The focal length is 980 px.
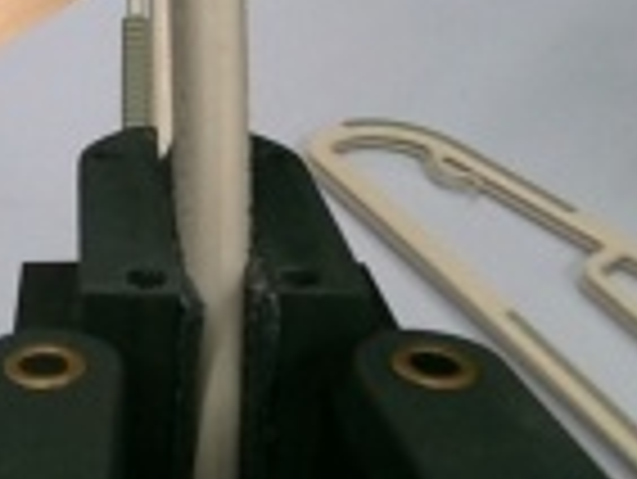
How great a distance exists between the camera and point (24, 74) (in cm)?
52.8

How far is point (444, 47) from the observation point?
23.58 inches

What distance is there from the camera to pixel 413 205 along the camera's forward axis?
1.677 ft

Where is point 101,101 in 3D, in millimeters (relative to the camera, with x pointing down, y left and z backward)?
(-75, 118, -523)

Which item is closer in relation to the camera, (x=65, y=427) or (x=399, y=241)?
(x=65, y=427)

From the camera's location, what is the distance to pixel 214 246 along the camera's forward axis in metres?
0.085

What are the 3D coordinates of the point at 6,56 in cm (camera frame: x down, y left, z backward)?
(-10.4, 17.7, -53.5)

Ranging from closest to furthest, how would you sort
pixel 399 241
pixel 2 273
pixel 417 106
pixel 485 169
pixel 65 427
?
pixel 65 427 < pixel 2 273 < pixel 399 241 < pixel 485 169 < pixel 417 106

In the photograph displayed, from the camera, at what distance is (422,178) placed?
52.5 centimetres

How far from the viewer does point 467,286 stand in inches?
18.62

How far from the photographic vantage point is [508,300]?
0.480m

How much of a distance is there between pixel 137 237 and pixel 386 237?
0.408 metres

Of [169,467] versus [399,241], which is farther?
[399,241]

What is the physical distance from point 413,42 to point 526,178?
11.4cm

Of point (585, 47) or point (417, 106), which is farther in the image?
point (585, 47)

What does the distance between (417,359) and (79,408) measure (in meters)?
0.026

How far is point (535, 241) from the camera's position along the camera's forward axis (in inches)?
19.96

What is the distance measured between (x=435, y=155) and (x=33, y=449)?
47.5 cm

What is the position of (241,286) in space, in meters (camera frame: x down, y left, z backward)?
(0.004, 0.007, -0.085)

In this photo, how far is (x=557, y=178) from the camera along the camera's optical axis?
540 mm

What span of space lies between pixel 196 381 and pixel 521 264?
1.396 ft

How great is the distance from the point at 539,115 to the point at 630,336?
5.61 inches

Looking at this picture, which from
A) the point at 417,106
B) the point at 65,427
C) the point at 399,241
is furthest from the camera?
the point at 417,106
